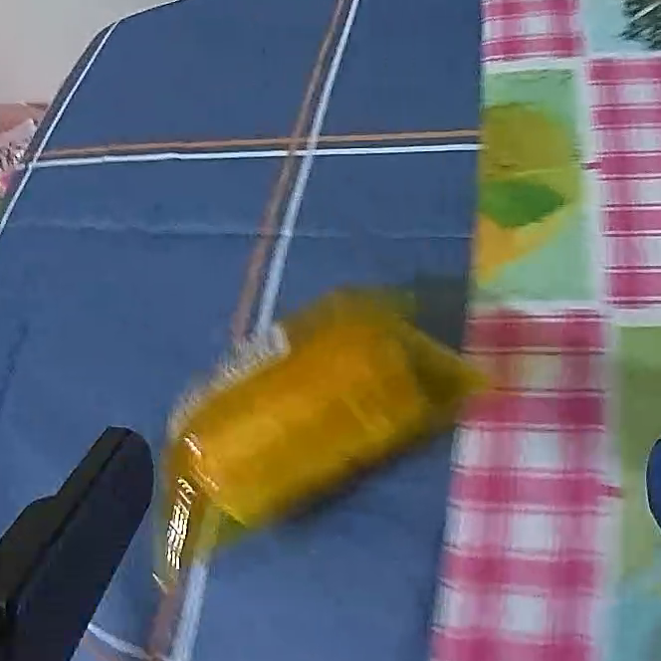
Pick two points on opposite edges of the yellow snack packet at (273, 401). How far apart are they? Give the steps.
Actual size: about 5.2 cm
Edge pixels: (241, 346), (327, 494)
Size in pixels = sqrt((327 - 241)^2 + (494 - 346)^2) = 171 px
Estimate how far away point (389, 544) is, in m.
0.182
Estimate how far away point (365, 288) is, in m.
0.233
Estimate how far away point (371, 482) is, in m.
0.194
